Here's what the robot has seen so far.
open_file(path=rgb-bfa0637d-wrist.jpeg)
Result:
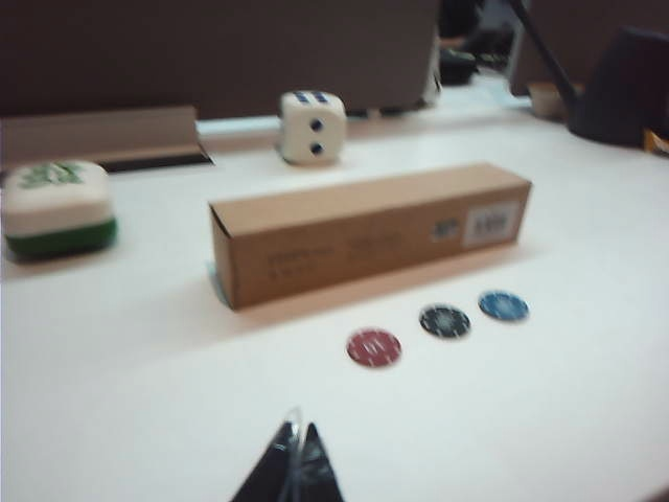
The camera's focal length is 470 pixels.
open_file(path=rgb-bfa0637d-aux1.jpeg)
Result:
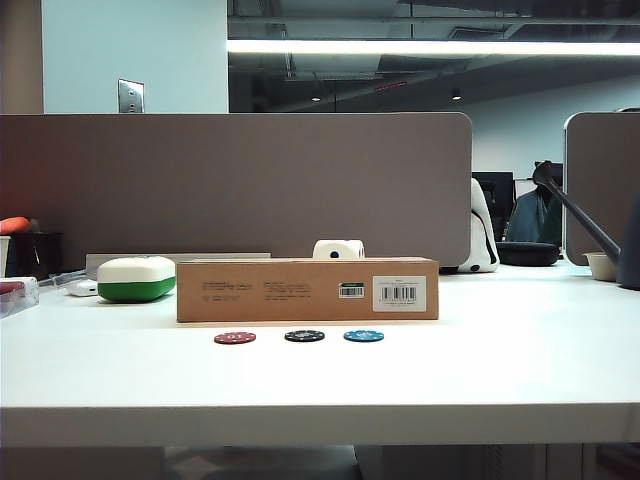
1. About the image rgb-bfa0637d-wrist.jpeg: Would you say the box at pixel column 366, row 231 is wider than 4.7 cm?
Yes.
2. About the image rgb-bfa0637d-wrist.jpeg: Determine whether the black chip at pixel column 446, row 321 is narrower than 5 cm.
Yes.
